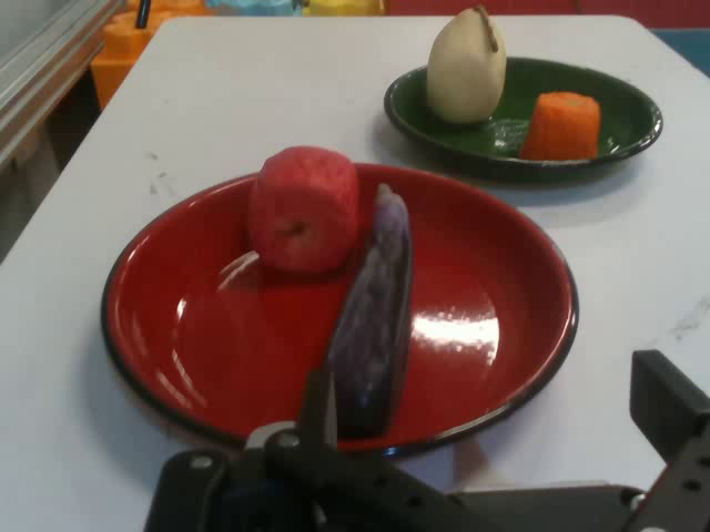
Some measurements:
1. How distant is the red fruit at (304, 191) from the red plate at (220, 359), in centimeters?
10.2
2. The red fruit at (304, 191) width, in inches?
2.4
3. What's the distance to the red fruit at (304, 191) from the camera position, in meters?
0.371
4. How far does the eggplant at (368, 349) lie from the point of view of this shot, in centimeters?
30.1
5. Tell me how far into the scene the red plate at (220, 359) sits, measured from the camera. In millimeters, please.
342
